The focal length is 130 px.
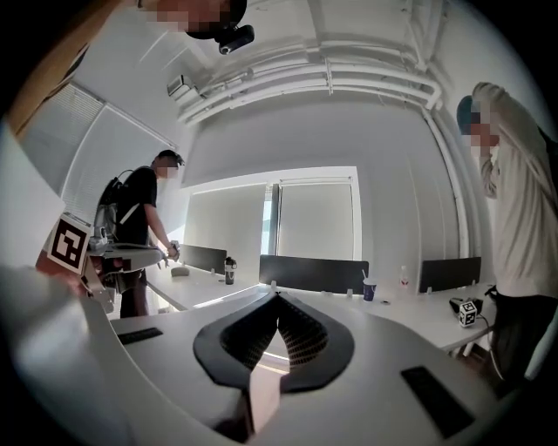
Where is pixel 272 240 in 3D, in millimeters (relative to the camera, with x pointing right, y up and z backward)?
(-75, -171, -1308)

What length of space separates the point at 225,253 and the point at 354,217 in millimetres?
1204

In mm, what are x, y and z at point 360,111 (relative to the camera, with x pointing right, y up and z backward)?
(901, 1255, -1069)

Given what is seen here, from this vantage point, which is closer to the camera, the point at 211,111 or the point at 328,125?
the point at 328,125

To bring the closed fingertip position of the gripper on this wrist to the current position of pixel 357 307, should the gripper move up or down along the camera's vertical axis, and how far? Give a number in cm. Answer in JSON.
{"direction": "down", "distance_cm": 43.0}

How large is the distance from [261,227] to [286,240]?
272 mm

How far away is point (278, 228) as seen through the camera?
51.06 inches

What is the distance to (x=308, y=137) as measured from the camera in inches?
46.25

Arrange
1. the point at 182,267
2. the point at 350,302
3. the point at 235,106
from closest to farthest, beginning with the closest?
1. the point at 350,302
2. the point at 182,267
3. the point at 235,106

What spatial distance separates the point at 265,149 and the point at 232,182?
51.7cm

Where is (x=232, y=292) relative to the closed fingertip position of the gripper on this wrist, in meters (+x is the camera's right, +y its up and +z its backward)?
(-0.309, -0.403, -0.685)

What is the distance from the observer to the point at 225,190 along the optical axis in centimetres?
151.6

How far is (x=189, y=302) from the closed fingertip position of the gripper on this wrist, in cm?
74.9

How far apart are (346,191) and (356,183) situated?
0.150 metres

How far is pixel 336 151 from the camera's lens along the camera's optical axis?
3.507ft

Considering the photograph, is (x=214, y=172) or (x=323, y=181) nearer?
(x=323, y=181)

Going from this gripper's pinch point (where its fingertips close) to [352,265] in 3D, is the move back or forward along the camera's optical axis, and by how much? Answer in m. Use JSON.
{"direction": "forward", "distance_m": 0.698}

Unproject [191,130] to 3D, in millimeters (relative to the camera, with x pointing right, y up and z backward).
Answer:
(-1456, 1544, -1653)

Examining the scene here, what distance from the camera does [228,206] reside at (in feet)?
4.766

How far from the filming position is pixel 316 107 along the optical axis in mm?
1235

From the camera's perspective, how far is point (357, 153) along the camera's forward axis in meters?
1.009

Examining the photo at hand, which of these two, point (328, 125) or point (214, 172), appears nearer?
point (328, 125)

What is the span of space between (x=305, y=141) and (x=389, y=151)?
0.816 metres

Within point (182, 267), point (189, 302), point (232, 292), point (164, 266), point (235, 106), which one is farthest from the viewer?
point (235, 106)

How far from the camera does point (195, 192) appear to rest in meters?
1.645

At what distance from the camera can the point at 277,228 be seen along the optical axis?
4.271 ft

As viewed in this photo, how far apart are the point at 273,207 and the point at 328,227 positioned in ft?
1.911
